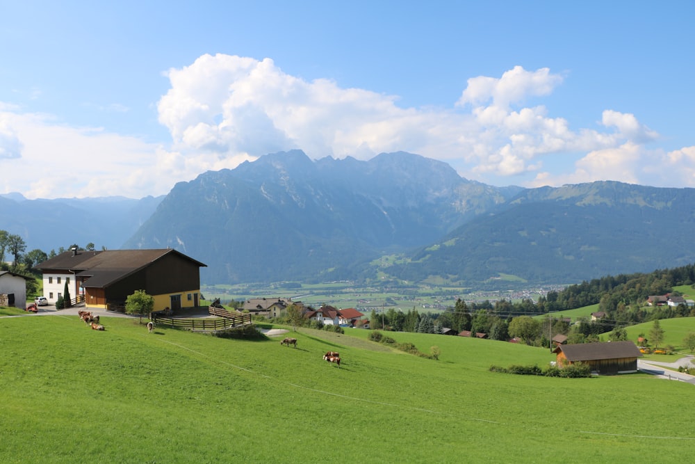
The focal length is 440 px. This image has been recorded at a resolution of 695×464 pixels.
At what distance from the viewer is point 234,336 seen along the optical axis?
1789 inches

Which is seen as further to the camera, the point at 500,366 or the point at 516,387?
the point at 500,366

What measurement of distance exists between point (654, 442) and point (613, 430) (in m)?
2.64

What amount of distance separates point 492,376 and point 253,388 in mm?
34646

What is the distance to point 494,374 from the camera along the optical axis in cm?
5638

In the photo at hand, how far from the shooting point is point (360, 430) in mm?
24594

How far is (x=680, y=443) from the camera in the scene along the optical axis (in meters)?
28.7

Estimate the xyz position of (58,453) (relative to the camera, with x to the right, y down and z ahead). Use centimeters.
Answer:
(-1077, 827, 1638)

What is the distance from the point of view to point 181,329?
4419 cm

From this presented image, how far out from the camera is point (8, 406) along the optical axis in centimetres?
1908

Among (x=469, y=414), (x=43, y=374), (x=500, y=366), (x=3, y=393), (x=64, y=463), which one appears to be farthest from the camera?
(x=500, y=366)

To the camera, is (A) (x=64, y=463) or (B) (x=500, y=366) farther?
(B) (x=500, y=366)

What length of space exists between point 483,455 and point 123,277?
43678 millimetres

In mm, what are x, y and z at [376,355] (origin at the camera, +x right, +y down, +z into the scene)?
(3816, 16275, 58062)

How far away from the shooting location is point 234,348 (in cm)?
3966

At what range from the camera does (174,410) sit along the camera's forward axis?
23.1m

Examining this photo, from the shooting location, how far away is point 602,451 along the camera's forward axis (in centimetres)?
2509

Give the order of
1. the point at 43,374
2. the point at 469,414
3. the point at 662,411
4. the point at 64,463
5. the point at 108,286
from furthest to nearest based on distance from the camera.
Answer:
the point at 108,286
the point at 662,411
the point at 469,414
the point at 43,374
the point at 64,463

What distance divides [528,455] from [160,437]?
61.1 ft

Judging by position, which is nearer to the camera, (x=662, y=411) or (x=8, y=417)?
(x=8, y=417)

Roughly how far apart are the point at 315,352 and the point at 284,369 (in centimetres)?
1081

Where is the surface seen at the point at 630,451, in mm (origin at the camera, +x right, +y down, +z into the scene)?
(16646, 12899, 25859)

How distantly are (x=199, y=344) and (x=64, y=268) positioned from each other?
35.1 meters
